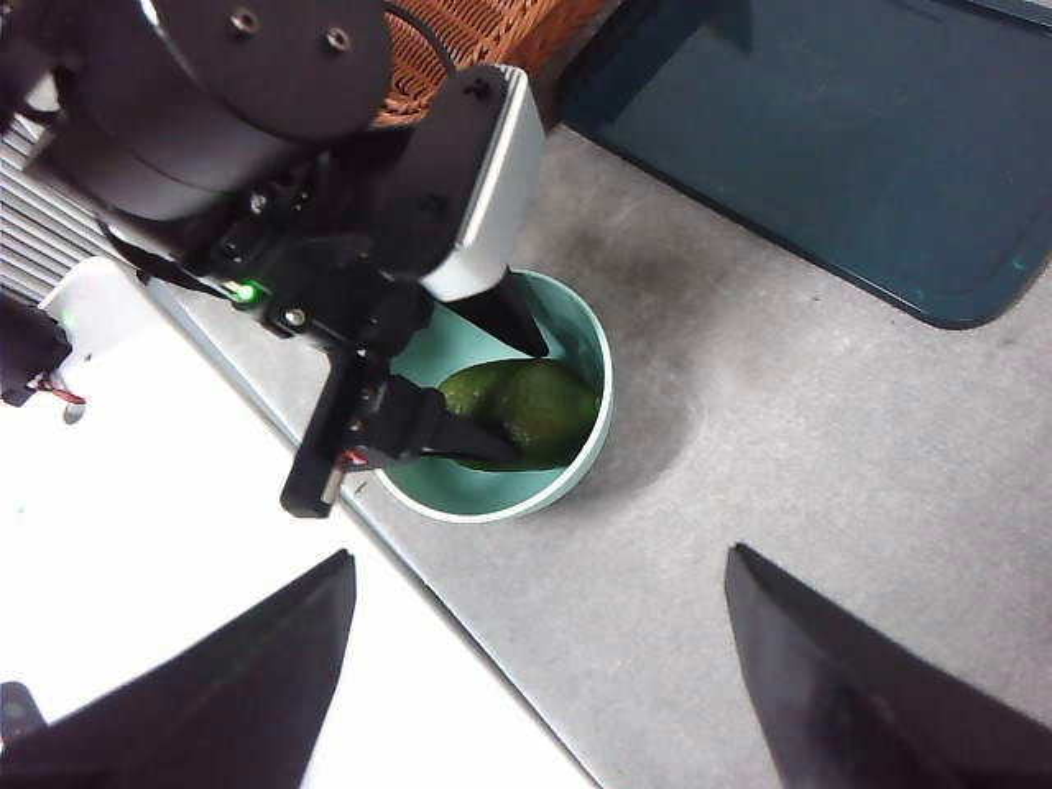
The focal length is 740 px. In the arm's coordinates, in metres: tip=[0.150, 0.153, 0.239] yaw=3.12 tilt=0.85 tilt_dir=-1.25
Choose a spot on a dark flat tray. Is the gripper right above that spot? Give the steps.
Dark flat tray: at (822, 148)
Spot straight below the gripper: (724, 664)
Gap right in the picture ≈ 0.071 m
Gap up in the picture ≈ 0.242 m
Picture right, in the arm's axes = (cos(yaw), sin(yaw)) = (cos(3.12), sin(3.12)) = (-1.000, 0.022)
Picture up, in the arm's axes = (-sin(yaw), cos(yaw)) = (-0.022, -1.000)
Move = gap right × picture right + gap up × picture up = 0.071 × (-1.000, 0.022) + 0.242 × (-0.022, -1.000) = (-0.076, -0.240) m
Target = tip + move = (0.150, 0.153) + (-0.076, -0.240) = (0.074, -0.087) m
Length of the move = √((-0.076)² + (-0.240)²) = 0.252 m
Lined up (within 0.02 m)? 0.252 ≥ 0.02, so no
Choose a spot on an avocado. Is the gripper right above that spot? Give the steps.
Avocado: at (518, 413)
Spot straight below the gripper: (724, 664)
Gap right in the picture ≈ -0.071 m
Gap up in the picture ≈ 0.098 m
Picture right, in the arm's axes = (cos(yaw), sin(yaw)) = (cos(3.12), sin(3.12)) = (-1.000, 0.022)
Picture up, in the arm's axes = (-sin(yaw), cos(yaw)) = (-0.022, -1.000)
Move = gap right × picture right + gap up × picture up = -0.071 × (-1.000, 0.022) + 0.098 × (-0.022, -1.000) = (0.069, -0.100) m
Target = tip + move = (0.150, 0.153) + (0.069, -0.100) = (0.219, 0.053) m
Length of the move = √(0.069² + (-0.100)²) = 0.121 m
Lined up (within 0.02 m)? 0.121 ≥ 0.02, so no
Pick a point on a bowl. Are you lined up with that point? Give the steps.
Bowl: at (587, 337)
Spot straight below the gripper: (724, 664)
Gap right in the picture ≈ -0.042 m
Gap up in the picture ≈ 0.135 m
Picture right, in the arm's axes = (cos(yaw), sin(yaw)) = (cos(3.12), sin(3.12)) = (-1.000, 0.022)
Picture up, in the arm's axes = (-sin(yaw), cos(yaw)) = (-0.022, -1.000)
Move = gap right × picture right + gap up × picture up = -0.042 × (-1.000, 0.022) + 0.135 × (-0.022, -1.000) = (0.039, -0.136) m
Target = tip + move = (0.150, 0.153) + (0.039, -0.136) = (0.189, 0.017) m
Length of the move = √(0.039² + (-0.136)²) = 0.141 m
Lined up (within 0.02 m)? 0.141 ≥ 0.02, so no
